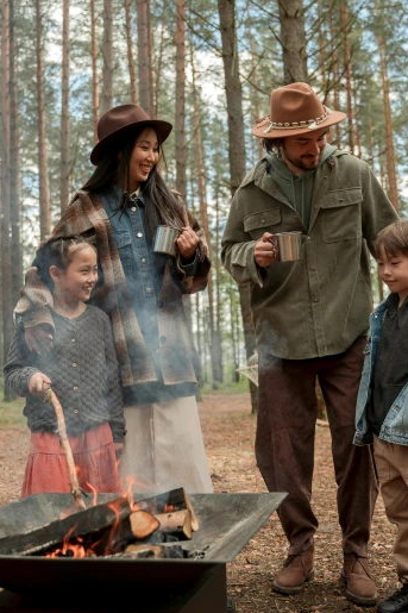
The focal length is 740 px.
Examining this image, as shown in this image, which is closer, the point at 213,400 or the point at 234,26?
the point at 234,26

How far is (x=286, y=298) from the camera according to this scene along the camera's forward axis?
3.42 m

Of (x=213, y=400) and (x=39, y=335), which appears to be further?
(x=213, y=400)

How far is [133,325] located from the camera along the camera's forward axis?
10.3 feet

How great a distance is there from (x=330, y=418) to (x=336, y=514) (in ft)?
6.16

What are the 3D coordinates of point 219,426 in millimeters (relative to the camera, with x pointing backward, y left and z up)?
(-11470, -242, -1852)

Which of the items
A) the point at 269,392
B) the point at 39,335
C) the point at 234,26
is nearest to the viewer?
the point at 39,335

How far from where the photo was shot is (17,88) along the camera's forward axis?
806 inches

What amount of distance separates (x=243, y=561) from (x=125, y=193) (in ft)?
7.08

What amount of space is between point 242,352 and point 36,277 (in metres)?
39.7

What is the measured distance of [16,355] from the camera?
2932mm

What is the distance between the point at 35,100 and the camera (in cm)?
2163

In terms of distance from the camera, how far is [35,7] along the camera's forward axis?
18.9m

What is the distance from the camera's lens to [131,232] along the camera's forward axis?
10.4 feet

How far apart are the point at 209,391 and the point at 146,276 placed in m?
23.0

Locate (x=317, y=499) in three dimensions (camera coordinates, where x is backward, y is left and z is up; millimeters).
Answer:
(-5591, -853, -1450)

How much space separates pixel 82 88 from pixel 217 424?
13.4m

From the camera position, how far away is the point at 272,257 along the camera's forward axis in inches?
124

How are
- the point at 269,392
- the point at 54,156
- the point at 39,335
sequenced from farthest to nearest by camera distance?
the point at 54,156 > the point at 269,392 > the point at 39,335

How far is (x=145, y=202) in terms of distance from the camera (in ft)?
10.6

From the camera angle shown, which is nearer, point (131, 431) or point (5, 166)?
point (131, 431)

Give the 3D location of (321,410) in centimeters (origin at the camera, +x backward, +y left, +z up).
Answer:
(-949, -151, -133)

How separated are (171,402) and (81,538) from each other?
41.8 inches
